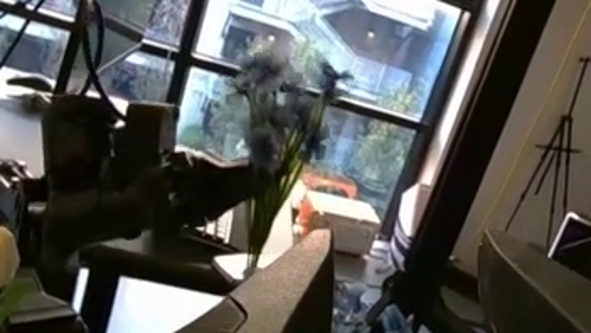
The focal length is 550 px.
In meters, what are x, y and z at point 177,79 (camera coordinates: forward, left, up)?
(3.284, 0.675, 0.508)

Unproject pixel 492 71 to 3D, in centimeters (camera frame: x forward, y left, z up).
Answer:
(49.9, -18.8, 9.1)

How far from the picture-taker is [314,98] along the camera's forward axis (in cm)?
44.5

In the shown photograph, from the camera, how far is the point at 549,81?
316.2 cm

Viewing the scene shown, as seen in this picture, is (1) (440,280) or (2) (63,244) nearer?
(2) (63,244)

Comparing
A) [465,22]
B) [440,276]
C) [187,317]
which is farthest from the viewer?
[465,22]

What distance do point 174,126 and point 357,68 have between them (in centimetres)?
301.5

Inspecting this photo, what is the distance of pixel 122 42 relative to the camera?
107.2 cm

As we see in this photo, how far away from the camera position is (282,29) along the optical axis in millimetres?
3286

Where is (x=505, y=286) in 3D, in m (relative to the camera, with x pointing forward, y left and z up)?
(0.087, -0.035, -0.020)

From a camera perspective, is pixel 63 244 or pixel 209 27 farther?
pixel 209 27

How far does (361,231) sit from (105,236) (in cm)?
292.5

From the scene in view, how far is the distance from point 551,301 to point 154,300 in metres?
0.902

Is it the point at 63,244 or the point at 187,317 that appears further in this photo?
the point at 187,317

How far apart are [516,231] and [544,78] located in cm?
101.7

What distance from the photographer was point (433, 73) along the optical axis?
3.474 meters

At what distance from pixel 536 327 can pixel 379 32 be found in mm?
3421

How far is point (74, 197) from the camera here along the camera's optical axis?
484mm

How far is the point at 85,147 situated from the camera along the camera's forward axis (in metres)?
0.493

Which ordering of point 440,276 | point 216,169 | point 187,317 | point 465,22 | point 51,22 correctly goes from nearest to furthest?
point 216,169 → point 440,276 → point 187,317 → point 51,22 → point 465,22

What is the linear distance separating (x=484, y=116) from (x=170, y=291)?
2.078ft

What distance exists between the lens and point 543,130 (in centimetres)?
327.4

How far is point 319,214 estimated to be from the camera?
331.4 centimetres
